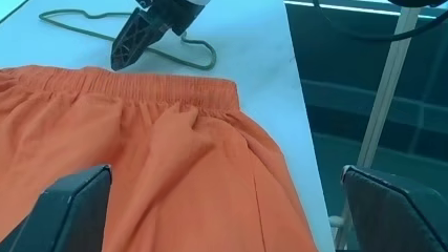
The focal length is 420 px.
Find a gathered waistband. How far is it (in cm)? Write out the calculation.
Pixel: (152, 88)
Opposite edges: (14, 75), (237, 96)
Span in pixels = √((237 - 14)² + (96 - 75)²) = 224 px
Physical span ≈ 20.1 cm
Depth = focal length · physical span / span in pixels = 420 · 20.1 / 224 = 37.7 cm
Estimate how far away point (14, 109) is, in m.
0.343
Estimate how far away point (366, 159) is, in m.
0.845
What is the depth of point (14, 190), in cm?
26.9
